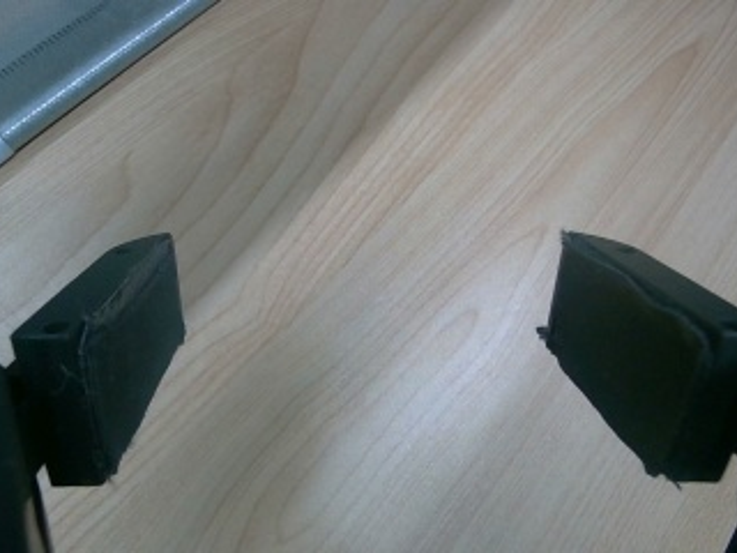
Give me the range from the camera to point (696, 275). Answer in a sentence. Measured from the camera, point (696, 275) is 22.2 cm away.
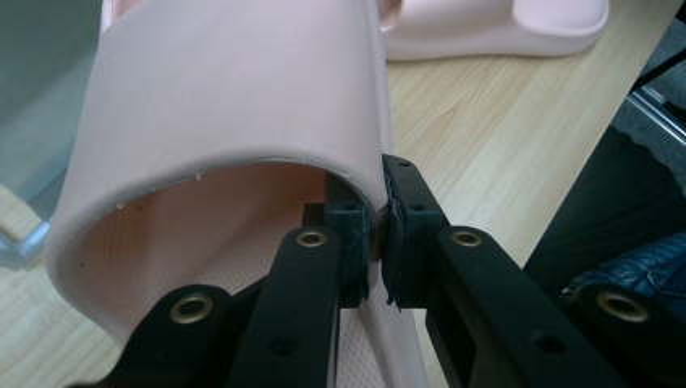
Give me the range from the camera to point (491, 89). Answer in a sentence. Measured from the camera, point (491, 89) is 31.0 cm away.
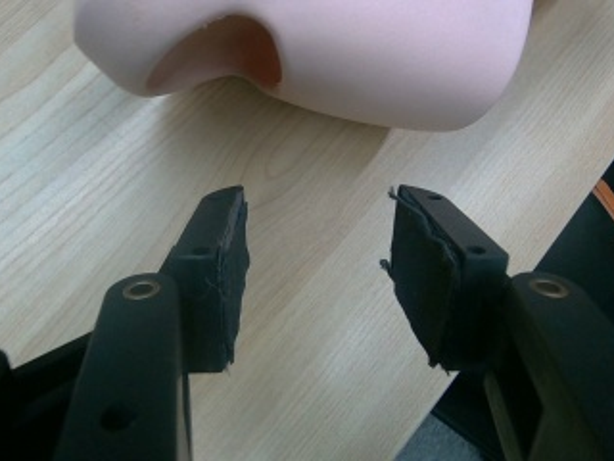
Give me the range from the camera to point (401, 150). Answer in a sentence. Measured from the camera, point (401, 150) is 20.7 cm away.
